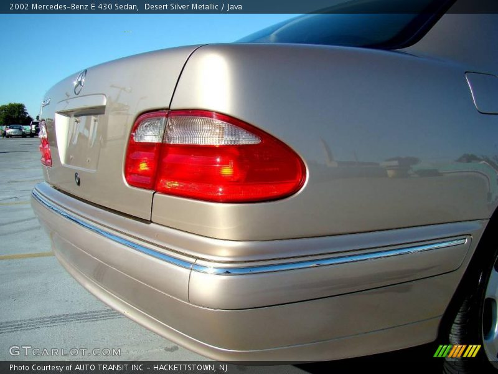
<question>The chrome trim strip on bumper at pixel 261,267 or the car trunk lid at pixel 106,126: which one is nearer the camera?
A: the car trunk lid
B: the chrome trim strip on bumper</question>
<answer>B</answer>
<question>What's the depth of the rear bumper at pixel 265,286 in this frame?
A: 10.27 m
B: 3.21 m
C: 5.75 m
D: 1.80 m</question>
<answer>D</answer>
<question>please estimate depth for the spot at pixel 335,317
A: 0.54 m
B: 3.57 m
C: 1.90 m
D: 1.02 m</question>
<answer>C</answer>
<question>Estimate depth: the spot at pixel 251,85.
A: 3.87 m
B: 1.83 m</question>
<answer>B</answer>
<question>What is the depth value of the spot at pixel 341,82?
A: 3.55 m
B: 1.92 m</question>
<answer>B</answer>
